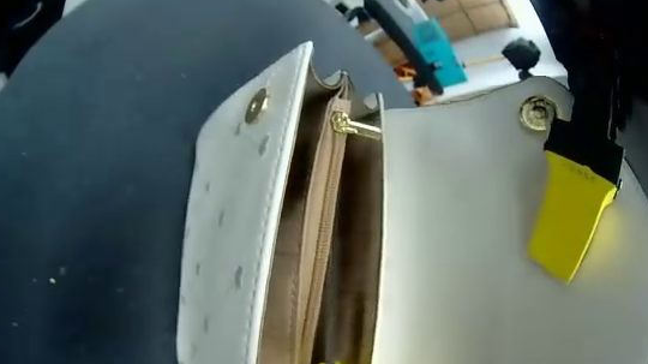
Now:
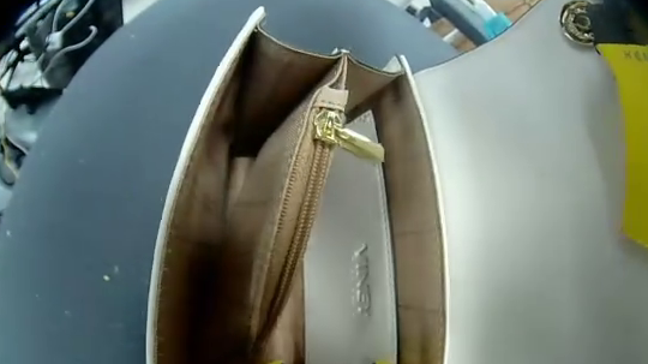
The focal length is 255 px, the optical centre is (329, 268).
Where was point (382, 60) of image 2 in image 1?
hidden
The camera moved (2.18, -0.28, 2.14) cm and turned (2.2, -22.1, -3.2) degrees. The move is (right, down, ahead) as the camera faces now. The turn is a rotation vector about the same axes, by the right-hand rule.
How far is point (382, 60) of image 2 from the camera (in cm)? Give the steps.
Match in image 1: hidden, so can't triangulate
Depth ≈ 24.4 cm
